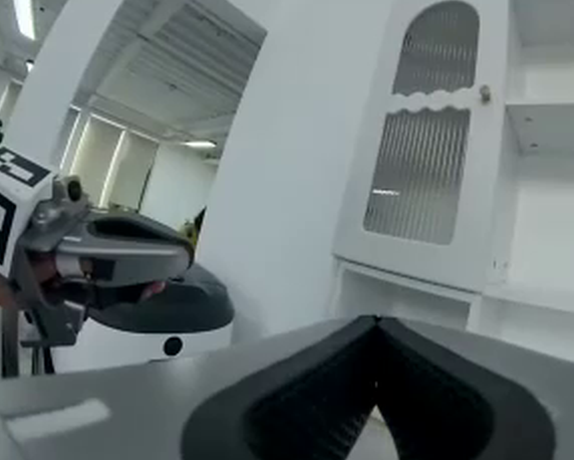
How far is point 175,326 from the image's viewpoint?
0.809m

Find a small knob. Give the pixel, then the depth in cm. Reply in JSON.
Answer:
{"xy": [486, 91], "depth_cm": 38.5}

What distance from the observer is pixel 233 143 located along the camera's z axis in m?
1.546

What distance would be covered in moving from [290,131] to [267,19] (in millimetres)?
932

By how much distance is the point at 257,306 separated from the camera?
1.150 meters

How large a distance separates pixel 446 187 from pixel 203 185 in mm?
5681

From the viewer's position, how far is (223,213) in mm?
1466

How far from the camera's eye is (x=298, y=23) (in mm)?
1355

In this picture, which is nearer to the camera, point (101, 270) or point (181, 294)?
point (101, 270)

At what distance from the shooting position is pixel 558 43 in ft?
1.481

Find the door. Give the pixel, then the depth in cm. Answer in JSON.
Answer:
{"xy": [430, 149], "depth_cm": 47.4}

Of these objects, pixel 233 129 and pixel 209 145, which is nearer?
pixel 233 129

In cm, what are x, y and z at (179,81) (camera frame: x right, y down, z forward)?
(-119.3, -149.4, 301.3)

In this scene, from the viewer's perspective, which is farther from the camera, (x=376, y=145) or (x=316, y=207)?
(x=316, y=207)

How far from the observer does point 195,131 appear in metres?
5.250

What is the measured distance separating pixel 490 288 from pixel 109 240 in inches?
18.36

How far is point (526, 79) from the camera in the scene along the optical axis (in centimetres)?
52.4

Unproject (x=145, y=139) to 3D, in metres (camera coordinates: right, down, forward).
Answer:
(-2.991, -1.752, 6.172)

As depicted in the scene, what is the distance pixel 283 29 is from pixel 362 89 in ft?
2.795
